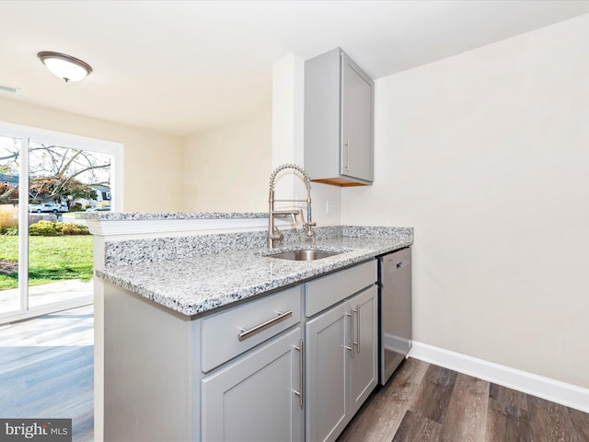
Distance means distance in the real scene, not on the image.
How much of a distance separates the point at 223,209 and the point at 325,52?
258 centimetres

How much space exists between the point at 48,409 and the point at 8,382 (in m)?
0.52

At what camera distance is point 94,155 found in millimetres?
3777

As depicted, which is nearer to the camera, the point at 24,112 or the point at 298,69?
the point at 298,69

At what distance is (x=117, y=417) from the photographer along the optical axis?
1.08 m

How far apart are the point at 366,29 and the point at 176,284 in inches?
73.8

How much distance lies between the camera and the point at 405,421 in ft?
4.94

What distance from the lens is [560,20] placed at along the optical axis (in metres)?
1.70

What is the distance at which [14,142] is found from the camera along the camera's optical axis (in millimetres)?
3143

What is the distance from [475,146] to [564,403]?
161 centimetres

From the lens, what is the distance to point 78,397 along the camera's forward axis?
1725 millimetres

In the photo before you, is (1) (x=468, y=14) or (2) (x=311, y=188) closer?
(1) (x=468, y=14)

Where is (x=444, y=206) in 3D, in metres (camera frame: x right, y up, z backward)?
(1.09, 0.10, -2.10)

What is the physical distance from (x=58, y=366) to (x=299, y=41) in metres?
2.83

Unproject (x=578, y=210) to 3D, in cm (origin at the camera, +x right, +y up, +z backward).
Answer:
(162, 6, -165)

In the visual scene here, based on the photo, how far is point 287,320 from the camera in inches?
40.2

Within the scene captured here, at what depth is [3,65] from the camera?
235 centimetres

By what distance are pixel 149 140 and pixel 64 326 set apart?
2.64 m

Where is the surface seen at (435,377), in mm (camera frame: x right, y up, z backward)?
(939, -1037, -1925)

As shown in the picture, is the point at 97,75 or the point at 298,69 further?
the point at 97,75

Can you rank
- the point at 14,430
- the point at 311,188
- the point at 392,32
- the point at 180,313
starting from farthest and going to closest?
the point at 311,188, the point at 392,32, the point at 14,430, the point at 180,313

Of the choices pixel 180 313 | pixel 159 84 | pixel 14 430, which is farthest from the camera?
pixel 159 84

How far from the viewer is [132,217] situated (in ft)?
3.89
